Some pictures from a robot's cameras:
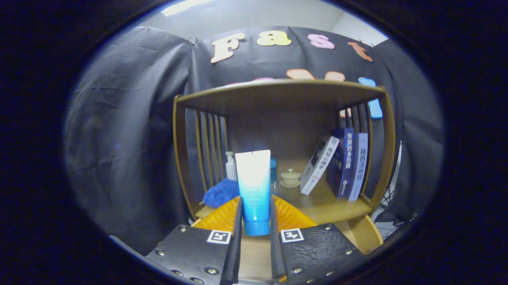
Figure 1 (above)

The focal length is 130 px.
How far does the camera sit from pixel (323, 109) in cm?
The camera is separated from pixel (323, 109) by 48.5 cm.

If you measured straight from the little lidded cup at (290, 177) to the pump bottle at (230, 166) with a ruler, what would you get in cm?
The Euclidean distance from the little lidded cup at (290, 177) to the pump bottle at (230, 166) measures 24.2 cm.

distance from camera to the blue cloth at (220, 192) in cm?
The image puts the blue cloth at (220, 192) at a depth of 36.6 cm.

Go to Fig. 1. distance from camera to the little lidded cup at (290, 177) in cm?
The little lidded cup at (290, 177) is at a depth of 47.9 cm.

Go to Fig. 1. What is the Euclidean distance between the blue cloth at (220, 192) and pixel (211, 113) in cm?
Pixel (211, 113) lies at a distance from the blue cloth at (220, 192) of about 32.9 cm.

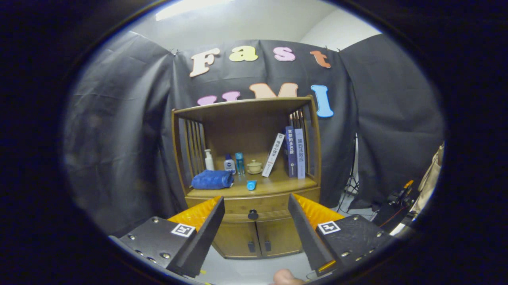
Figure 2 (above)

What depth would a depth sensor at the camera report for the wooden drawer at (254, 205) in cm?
In camera coordinates, the wooden drawer at (254, 205) has a depth of 43.3 cm.

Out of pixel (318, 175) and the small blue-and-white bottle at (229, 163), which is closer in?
Of the two, pixel (318, 175) and the small blue-and-white bottle at (229, 163), the one nearest the camera is pixel (318, 175).

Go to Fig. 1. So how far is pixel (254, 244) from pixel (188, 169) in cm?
The estimated distance from pixel (188, 169) to pixel (254, 244) is 30.3 cm.

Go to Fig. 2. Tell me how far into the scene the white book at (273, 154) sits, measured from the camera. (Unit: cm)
The z-distance from the camera to the white book at (273, 154) is 61.3 cm.

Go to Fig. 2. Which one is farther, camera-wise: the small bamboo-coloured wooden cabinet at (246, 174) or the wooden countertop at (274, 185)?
Seen from the camera, of the small bamboo-coloured wooden cabinet at (246, 174) and the wooden countertop at (274, 185) the further one is the small bamboo-coloured wooden cabinet.

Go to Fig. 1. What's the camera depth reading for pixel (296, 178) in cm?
From where the picture was taken, pixel (296, 178) is about 47.7 cm away.

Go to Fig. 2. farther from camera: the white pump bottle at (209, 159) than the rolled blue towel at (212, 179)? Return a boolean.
true

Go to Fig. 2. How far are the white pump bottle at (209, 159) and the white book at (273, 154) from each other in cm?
The estimated distance from the white book at (273, 154) to the white pump bottle at (209, 159) is 34.2 cm.

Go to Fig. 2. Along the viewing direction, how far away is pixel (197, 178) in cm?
The distance from the camera to pixel (197, 178) is 50.0 cm.

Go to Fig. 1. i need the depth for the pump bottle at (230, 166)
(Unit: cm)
Seen from the camera, the pump bottle at (230, 166) lies at a depth of 51.0 cm.

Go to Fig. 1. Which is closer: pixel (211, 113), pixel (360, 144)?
For pixel (211, 113) versus pixel (360, 144), closer to the camera is pixel (360, 144).

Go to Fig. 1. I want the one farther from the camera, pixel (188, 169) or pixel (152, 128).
Seen from the camera, of pixel (188, 169) and pixel (152, 128) the further one is pixel (152, 128).

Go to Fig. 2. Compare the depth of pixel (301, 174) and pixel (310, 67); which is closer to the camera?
Looking at pixel (301, 174) and pixel (310, 67), what sits nearer the lens is pixel (301, 174).

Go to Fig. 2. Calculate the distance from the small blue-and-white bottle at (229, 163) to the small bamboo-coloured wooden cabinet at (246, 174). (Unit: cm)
Measured in 3D, the distance from the small blue-and-white bottle at (229, 163) to the small bamboo-coloured wooden cabinet at (246, 174) is 11.6 cm.

